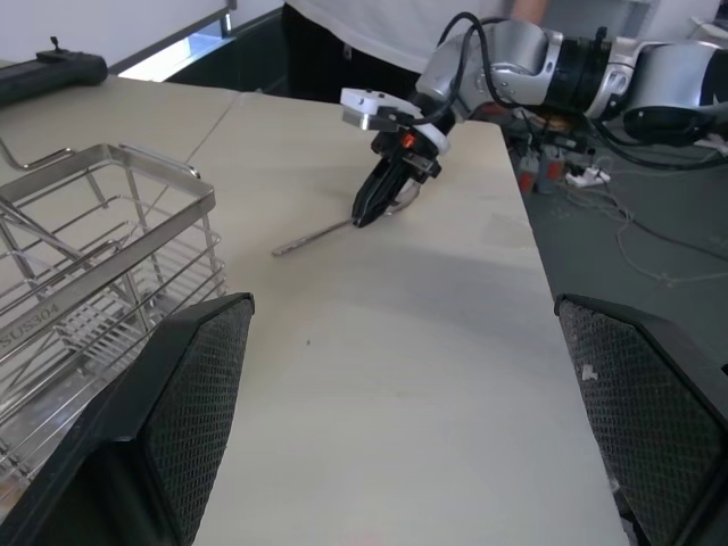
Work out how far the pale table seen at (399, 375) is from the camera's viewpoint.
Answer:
about 32.2cm
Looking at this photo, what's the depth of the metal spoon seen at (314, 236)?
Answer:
about 42.9cm
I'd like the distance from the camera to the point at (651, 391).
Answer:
about 7.0cm
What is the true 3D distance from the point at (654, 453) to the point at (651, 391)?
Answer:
about 0.9cm
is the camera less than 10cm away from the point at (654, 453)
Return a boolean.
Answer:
true
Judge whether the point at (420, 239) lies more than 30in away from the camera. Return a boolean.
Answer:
false
